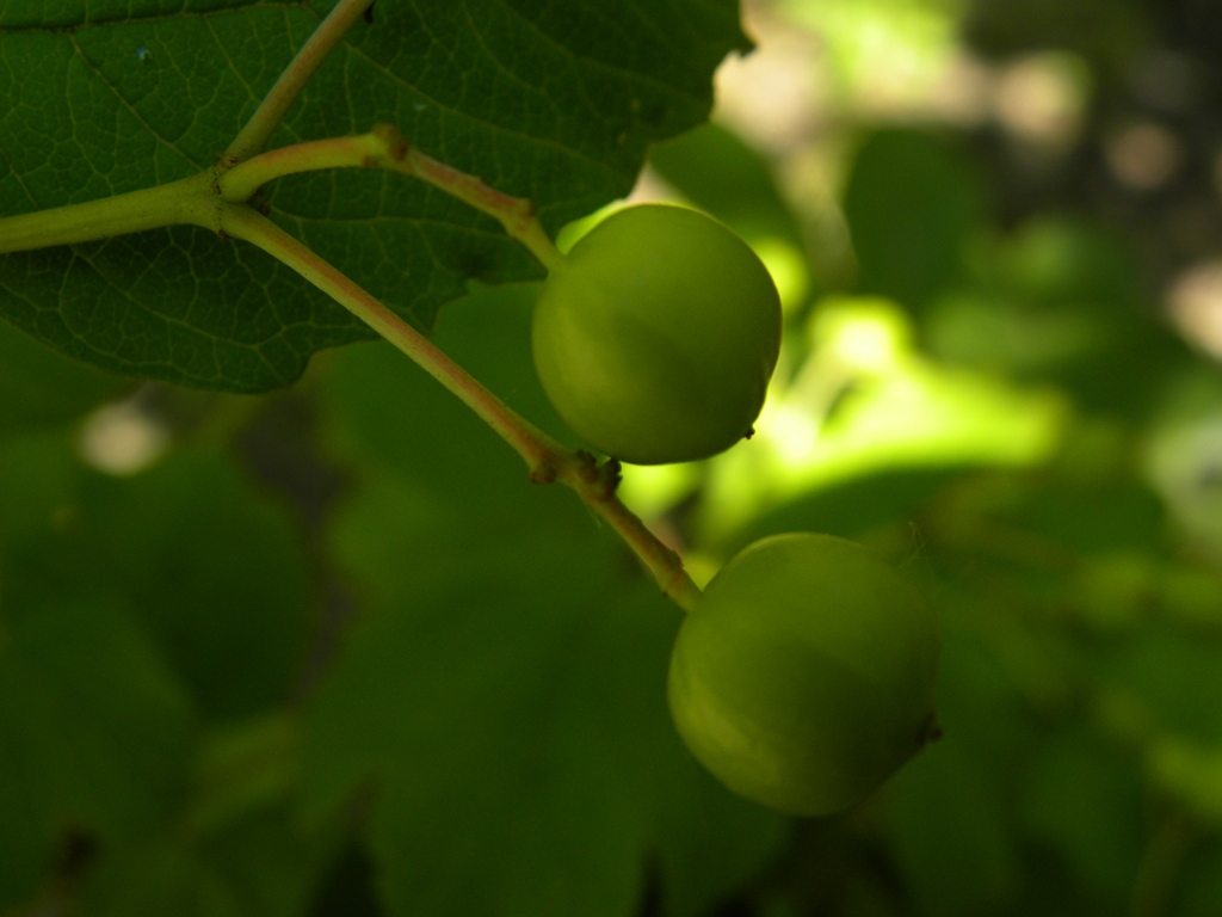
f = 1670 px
[request] Okay, and how long is the vine branch seen at (477, 401)? I need it in cm. Reply in plain English.
[reply] That's around 2.0 centimetres.
